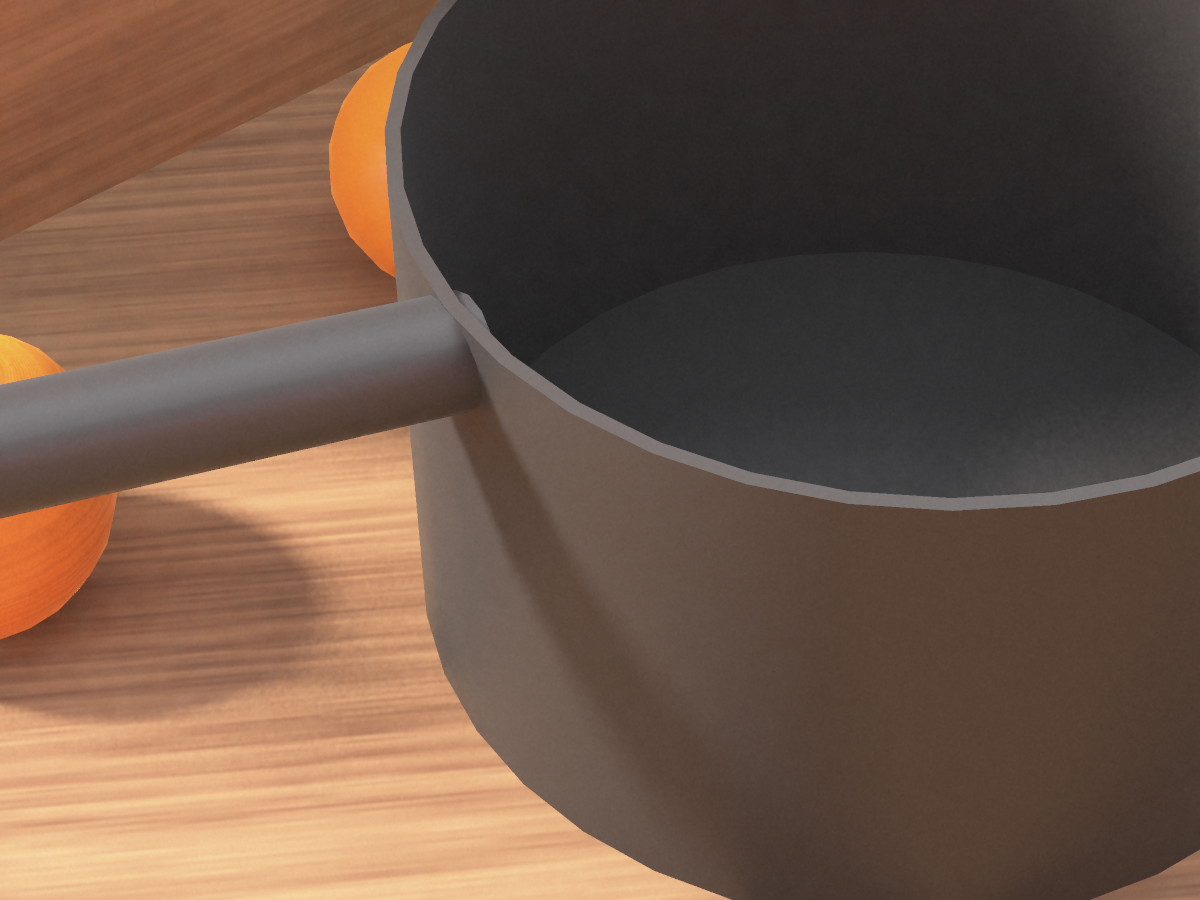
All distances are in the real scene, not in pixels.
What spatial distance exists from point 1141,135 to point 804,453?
0.327ft

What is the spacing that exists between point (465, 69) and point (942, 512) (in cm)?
16.6

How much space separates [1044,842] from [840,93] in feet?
0.634

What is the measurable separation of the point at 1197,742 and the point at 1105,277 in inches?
6.40

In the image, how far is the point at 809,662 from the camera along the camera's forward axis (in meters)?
0.609

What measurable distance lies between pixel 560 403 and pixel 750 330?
184 mm

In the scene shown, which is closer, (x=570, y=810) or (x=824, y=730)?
(x=824, y=730)

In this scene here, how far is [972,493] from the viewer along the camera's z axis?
73.7 cm

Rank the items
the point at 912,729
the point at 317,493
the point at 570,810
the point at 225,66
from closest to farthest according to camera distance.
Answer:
1. the point at 912,729
2. the point at 570,810
3. the point at 317,493
4. the point at 225,66

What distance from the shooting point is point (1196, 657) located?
2.040 feet

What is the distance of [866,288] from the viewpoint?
30.87 inches

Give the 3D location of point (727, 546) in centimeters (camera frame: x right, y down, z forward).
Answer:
(2.2, 1.7, 59.4)

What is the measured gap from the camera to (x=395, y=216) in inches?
24.92

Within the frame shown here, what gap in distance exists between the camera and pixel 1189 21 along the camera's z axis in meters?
0.721

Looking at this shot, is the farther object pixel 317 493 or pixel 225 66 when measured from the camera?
pixel 225 66

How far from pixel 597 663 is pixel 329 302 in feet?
0.584

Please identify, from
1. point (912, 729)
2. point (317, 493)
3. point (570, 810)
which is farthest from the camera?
point (317, 493)

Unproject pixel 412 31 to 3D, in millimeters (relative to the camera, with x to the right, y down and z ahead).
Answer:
(-46, -103, 854)

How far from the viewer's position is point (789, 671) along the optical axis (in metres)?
0.612

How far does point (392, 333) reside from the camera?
0.606 meters

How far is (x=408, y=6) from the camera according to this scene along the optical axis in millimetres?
848

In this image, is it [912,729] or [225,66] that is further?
[225,66]

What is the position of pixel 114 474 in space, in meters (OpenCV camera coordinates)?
(-0.082, 0.004, 0.582)
